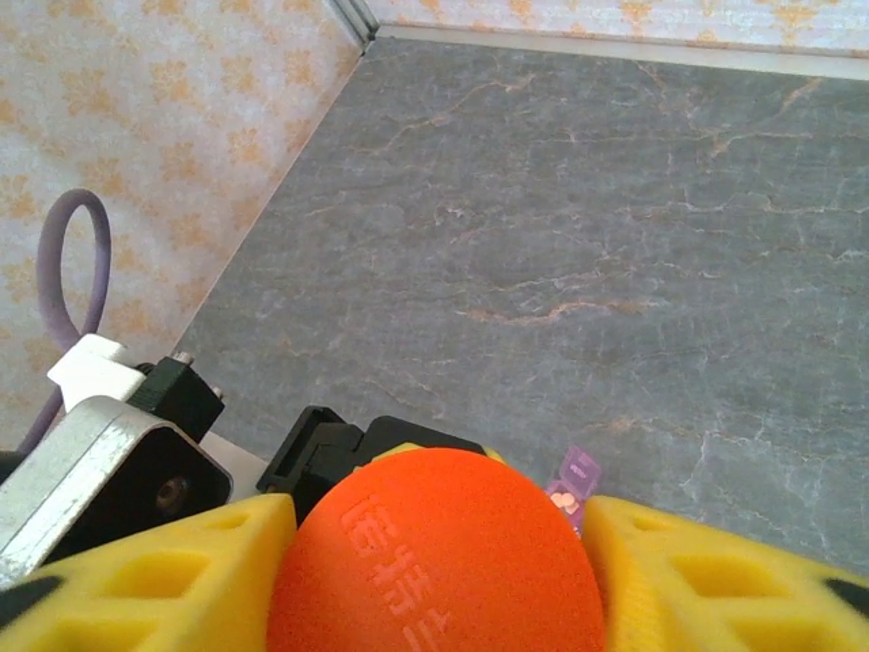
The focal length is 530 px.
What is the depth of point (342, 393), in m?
0.545
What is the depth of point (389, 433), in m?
0.164
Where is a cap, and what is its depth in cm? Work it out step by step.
Location: (435, 557)
Endpoints: (289, 550), (583, 550)
Size in the image = 583 - 289 = 294 px
Real size ≈ 4.4 cm
Distance = focal length * real size / size in the image = 530 * 4.4 / 294 = 7.9 cm
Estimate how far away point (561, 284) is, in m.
0.482
